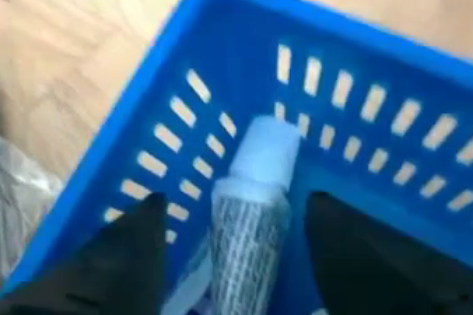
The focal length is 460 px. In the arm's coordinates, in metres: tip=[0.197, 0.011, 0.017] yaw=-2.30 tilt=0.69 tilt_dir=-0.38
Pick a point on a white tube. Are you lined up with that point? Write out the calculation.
White tube: pixel (248, 227)
Spot straight below the gripper: (234, 210)
Offset right in the image ≈ 0.003 m
Offset up in the image ≈ -0.004 m
Image right, in the arm's axes = (cos(yaw), sin(yaw)) = (cos(-2.30), sin(-2.30)) = (-0.666, -0.746)
Image up, in the arm's axes = (-sin(yaw), cos(yaw)) = (0.746, -0.666)
Move = offset right × image right + offset up × image up = 0.003 × (-0.666, -0.746) + (-0.004) × (0.746, -0.666) = (-0.005, 0.000) m
New position = tip + move = (0.197, 0.011) + (-0.005, 0.000) = (0.192, 0.011) m
Distance to move = √((-0.005)² + 0.000²) = 0.005 m
Lined up (within 0.02 m)? 0.005 < 0.02, so yes
